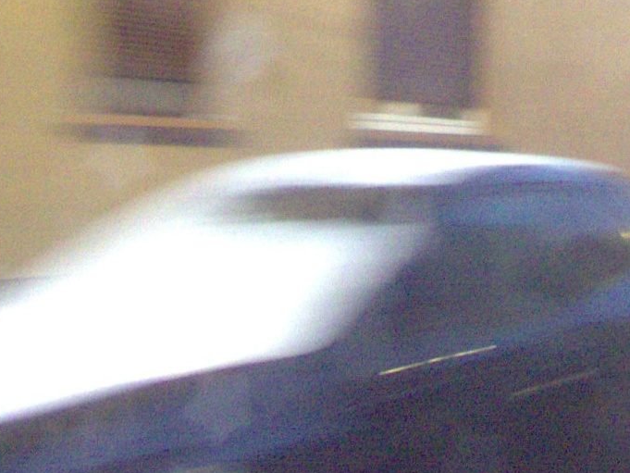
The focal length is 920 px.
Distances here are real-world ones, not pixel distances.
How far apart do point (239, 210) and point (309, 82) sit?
3.43 metres

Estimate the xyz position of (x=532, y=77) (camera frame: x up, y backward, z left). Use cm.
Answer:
(145, -866, -205)

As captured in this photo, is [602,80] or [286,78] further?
[602,80]

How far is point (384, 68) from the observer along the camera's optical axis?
7280 millimetres

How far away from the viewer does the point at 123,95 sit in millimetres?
5635

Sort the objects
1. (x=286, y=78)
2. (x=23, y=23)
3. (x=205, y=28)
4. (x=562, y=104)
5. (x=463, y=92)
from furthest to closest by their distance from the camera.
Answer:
1. (x=562, y=104)
2. (x=463, y=92)
3. (x=286, y=78)
4. (x=205, y=28)
5. (x=23, y=23)

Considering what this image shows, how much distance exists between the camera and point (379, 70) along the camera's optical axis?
7.23 meters

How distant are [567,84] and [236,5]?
4318 mm

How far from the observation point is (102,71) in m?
5.56

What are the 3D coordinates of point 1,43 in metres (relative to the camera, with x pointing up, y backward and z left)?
(1.01, -4.85, 1.71)

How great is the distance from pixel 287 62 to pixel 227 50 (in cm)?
52

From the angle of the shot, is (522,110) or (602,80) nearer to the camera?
(522,110)

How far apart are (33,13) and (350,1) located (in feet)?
8.69

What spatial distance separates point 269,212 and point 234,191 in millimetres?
361

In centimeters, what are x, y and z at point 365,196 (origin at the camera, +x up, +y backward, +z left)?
(13, -300, -16)

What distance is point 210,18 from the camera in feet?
19.8

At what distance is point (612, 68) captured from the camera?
9765 mm

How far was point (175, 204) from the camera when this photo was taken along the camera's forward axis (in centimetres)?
339

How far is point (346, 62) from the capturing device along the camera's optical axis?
22.3 feet

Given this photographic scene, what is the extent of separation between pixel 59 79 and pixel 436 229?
2260 mm

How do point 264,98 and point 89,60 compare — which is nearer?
point 89,60

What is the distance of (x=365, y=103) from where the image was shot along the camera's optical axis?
719 centimetres

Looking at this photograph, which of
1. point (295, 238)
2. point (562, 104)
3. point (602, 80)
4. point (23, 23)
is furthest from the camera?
point (602, 80)
